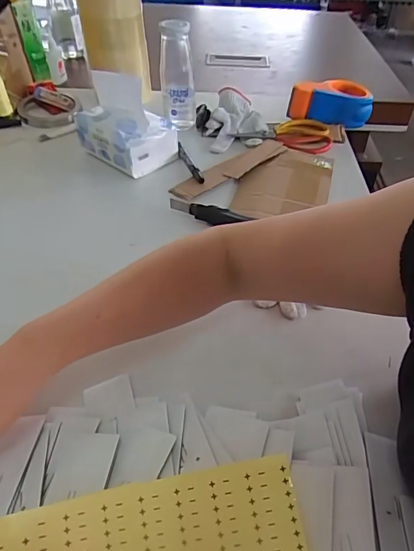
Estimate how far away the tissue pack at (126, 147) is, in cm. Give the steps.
Opposite edges: (78, 138), (178, 149)
True span: about 16.4 cm
Span in the image = sqrt((178 - 78)^2 + (149 - 138)^2) = 101 px
Focal length: about 420 px
Distance from the camera = focal length * true span / span in the image = 420 * 16.4 / 101 = 68.2 cm
